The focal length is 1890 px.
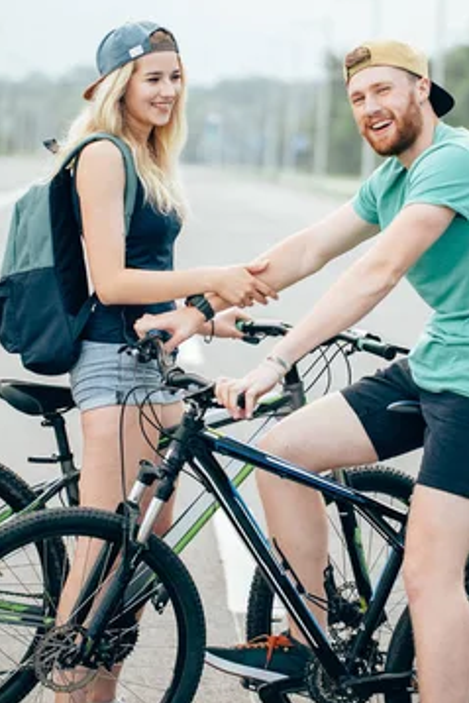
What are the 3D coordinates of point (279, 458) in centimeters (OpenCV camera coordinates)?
(11, 25, 444)

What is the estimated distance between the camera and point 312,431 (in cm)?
445

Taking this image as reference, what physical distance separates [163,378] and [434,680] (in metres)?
0.92

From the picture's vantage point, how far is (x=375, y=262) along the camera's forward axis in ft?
13.8

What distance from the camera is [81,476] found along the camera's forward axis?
4743 millimetres

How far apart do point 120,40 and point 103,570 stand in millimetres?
1309

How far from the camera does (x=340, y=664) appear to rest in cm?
450

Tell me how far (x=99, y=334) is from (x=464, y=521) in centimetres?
106

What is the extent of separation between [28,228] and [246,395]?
786 mm

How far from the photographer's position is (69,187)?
4622mm

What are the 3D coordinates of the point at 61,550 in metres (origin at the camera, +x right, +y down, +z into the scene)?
(-0.41, 0.47, 4.51)

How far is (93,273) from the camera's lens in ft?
15.0

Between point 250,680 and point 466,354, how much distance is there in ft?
3.17

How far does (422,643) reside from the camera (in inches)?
166

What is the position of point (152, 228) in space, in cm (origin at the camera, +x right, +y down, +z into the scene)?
(-21, -31, 471)

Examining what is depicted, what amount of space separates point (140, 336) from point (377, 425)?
0.64 meters

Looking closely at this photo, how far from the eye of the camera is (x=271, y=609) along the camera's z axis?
15.3ft

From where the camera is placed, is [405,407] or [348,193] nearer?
[405,407]

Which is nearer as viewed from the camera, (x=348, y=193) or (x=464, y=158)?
(x=464, y=158)

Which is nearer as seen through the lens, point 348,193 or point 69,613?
point 69,613

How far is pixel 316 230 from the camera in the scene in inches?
187
